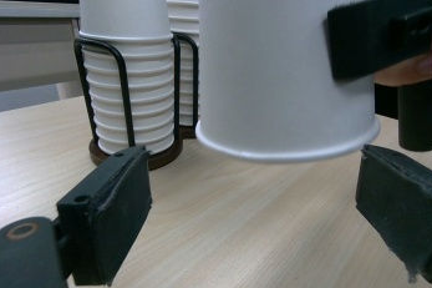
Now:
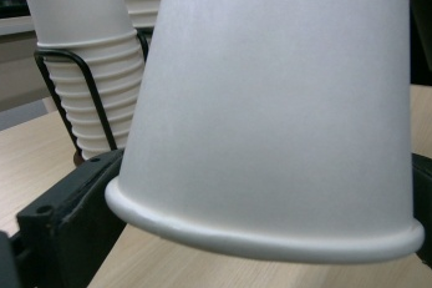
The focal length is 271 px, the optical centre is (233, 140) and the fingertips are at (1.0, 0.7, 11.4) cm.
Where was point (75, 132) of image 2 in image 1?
[96, 121]
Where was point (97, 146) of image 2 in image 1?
[116, 138]
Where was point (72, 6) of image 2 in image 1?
[120, 3]
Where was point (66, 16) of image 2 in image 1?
[113, 11]
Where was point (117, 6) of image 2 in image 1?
[160, 10]
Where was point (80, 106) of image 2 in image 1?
[107, 97]
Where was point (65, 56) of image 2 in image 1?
[104, 48]
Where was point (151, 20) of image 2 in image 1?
[187, 27]
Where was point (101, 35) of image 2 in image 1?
[140, 34]
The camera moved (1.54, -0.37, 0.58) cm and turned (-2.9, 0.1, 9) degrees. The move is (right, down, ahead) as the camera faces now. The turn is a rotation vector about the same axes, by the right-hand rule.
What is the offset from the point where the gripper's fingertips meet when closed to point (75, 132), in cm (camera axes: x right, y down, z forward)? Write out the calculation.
Same point in image 1: (96, 121)
Lens distortion: small
With the camera's turn undone = (96, 121) rotated by (2.9, -0.1, -9) degrees = (93, 129)
Disparity in x = 93 − 75 = 18 px
Pixels from centre = 93 − 233 = -140 px
Depth = (focal length × move right − pixels from centre × move ahead) / disparity = (271 × 1.54 − (-140) × 0.58) / 18 = (417.34 − (-81.2)) / 18 = 498.54 / 18 = 27.7 cm
Right of the camera = (x − centre x) × depth / focal length = (75 − 233) × 27.7 / 271 = -16.1 cm
Down from the camera = (y − centre y) × depth / focal length = (132 − 140) × 27.7 / 271 = -0.8 cm
From the fingertips = (right, down, depth) − fingertips = (-16.1, -0.8, 27.7) − (1.0, 0.7, 11.4) = (-17.1, -1.5, 16.3) cm
Between the fingers? no
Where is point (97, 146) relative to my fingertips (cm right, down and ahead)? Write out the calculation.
Same point in image 1: (116, 138)
Lens distortion: small
With the camera's turn undone = (116, 138) rotated by (2.9, -0.1, -9) degrees = (116, 143)
Disparity in x = 116 − 97 = 19 px
Pixels from centre = 116 − 233 = -117 px
Depth = (focal length × move right − pixels from centre × move ahead) / disparity = (271 × 1.54 − (-117) × 0.58) / 19 = (417.34 − (-67.86)) / 19 = 485.2 / 19 = 25.5 cm
Right of the camera = (x − centre x) × depth / focal length = (97 − 233) × 25.5 / 271 = -12.8 cm
Down from the camera = (y − centre y) × depth / focal length = (146 − 140) × 25.5 / 271 = 0.6 cm
From the fingertips = (right, down, depth) − fingertips = (-12.8, 0.6, 25.5) − (1.0, 0.7, 11.4) = (-13.8, -0.1, 14.1) cm
Between the fingers? no
